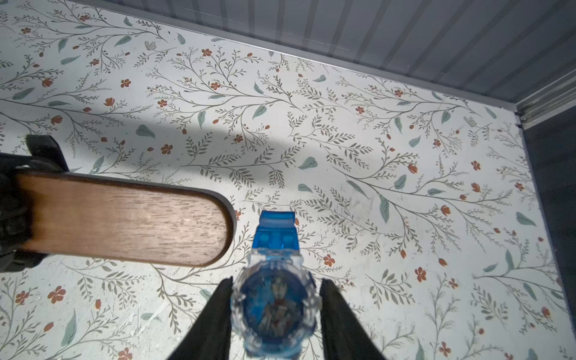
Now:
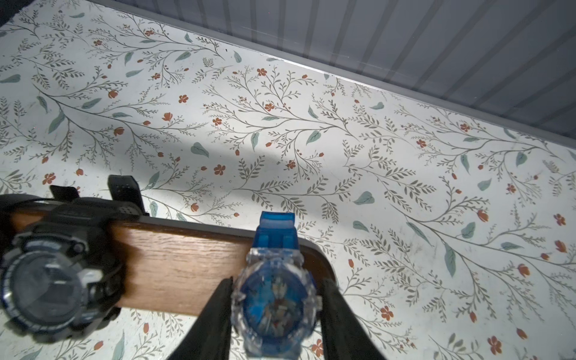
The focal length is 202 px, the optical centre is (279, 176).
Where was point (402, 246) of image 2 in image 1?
[342, 202]
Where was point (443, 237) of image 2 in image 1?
[378, 190]
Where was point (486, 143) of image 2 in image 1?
[416, 105]
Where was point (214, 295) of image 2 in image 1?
on the gripper
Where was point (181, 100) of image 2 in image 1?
[123, 84]
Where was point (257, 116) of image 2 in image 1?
[203, 95]
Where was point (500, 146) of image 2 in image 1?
[428, 107]
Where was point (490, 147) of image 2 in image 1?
[419, 108]
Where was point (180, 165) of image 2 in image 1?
[125, 148]
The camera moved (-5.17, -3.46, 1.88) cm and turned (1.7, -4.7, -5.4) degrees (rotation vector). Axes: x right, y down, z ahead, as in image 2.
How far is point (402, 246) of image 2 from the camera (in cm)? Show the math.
Same point in image 1: (342, 202)
Lens distortion: small
Without the rotation = (342, 202) rotated by (-1.7, 4.7, 5.4) degrees = (358, 216)
Disparity in x = 358 - 402 = -44 px
Pixels from centre = 358 - 279 = 79 px
Depth = (focal length * move right - pixels from centre * move ahead) / disparity = (202 * (-5.17) - 79 * 1.88) / (-44) = (-1044.34 - 148.52) / (-44) = -1192.86 / (-44) = 27.1 cm
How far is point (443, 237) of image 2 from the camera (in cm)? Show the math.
Same point in image 1: (378, 190)
Lens distortion: small
Without the rotation = (378, 190) rotated by (-1.7, 4.7, 5.4) degrees = (398, 207)
Disparity in x = 398 - 443 = -45 px
Pixels from centre = 398 - 279 = 119 px
Depth = (focal length * move right - pixels from centre * move ahead) / disparity = (202 * (-5.17) - 119 * 1.88) / (-45) = (-1044.34 - 223.72) / (-45) = -1268.06 / (-45) = 28.2 cm
